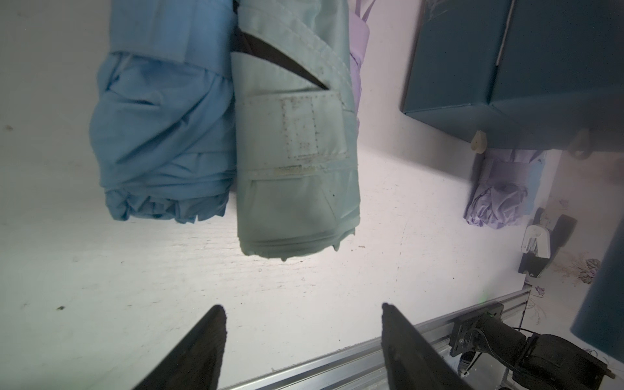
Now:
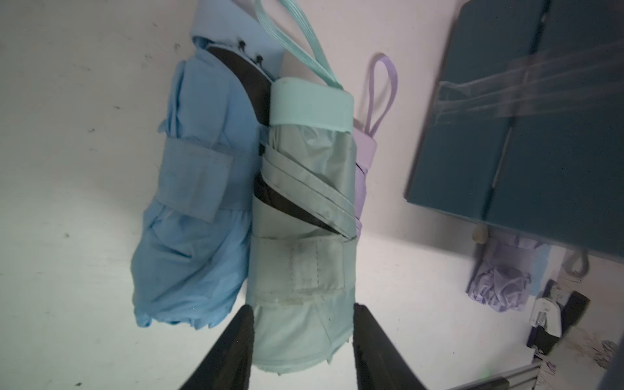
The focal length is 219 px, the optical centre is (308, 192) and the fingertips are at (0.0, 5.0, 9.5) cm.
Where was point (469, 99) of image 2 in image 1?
out of view
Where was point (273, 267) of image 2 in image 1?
[263, 130]
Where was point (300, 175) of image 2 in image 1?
[285, 18]
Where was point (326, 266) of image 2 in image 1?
[325, 128]
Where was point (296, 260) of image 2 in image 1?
[290, 119]
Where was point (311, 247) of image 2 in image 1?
[305, 104]
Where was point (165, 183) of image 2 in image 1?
[118, 26]
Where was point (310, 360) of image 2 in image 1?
[315, 240]
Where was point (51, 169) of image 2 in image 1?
out of view
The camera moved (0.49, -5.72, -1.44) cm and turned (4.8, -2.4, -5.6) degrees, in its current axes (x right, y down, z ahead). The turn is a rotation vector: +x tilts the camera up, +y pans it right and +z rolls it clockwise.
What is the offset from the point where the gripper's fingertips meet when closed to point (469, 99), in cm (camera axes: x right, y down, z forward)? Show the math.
In image 1: out of view, so can't triangulate
Estimated depth ~ 19.9 cm
Right of the camera ~ 14.7 cm
Down from the camera ~ -7.9 cm
From the fingertips = (right, down, depth) - fingertips = (14.7, -7.9, 19.9) - (0.0, 5.0, 9.5) = (14.7, -12.9, 10.4) cm
Is that point where the fingertips would close? no
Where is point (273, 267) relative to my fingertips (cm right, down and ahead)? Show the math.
In image 1: (263, 130)
Lens distortion: small
Corrected for the turn = (263, 130) rotated by (-4.8, 2.4, 5.6) degrees = (278, 146)
Parallax in y = 146 - 267 = -121 px
Pixels from centre = 146 - 192 = -46 px
Depth = (focal length * move down - pixels from centre * move ahead) / parallax = (219 * (-5.72) - (-46) * (-1.44)) / (-121) = (-1252.68 - 66.24) / (-121) = -1318.92 / (-121) = 10.9 cm
Right of the camera ~ -1.7 cm
Down from the camera ~ 3.5 cm
From the fingertips = (right, down, depth) - fingertips = (-1.7, 3.5, 10.9) - (0.0, 5.0, 9.5) = (-1.7, -1.5, 1.4) cm
Is that point where the fingertips would close? no
